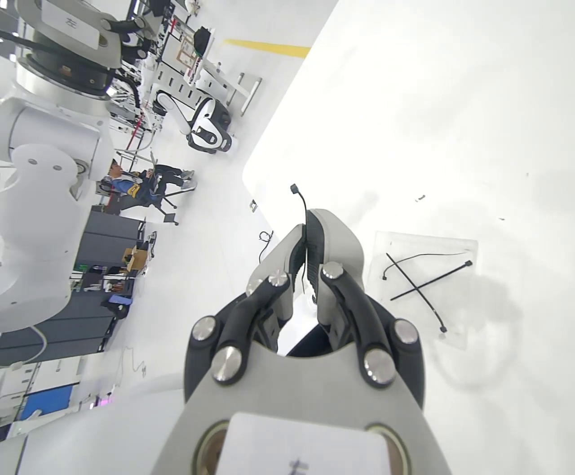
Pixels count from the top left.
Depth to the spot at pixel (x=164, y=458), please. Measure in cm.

Close to 4.3 centimeters.

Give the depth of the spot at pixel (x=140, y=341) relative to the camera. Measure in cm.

312.3 centimeters from the camera.

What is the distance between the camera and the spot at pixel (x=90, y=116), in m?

Roughly 0.260 meters from the viewpoint.

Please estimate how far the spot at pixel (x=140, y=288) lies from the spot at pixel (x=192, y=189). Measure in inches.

Around 97.3 inches, point to point.

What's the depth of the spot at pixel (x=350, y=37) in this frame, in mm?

Estimated at 417 millimeters.

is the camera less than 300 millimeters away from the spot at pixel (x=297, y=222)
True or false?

False.

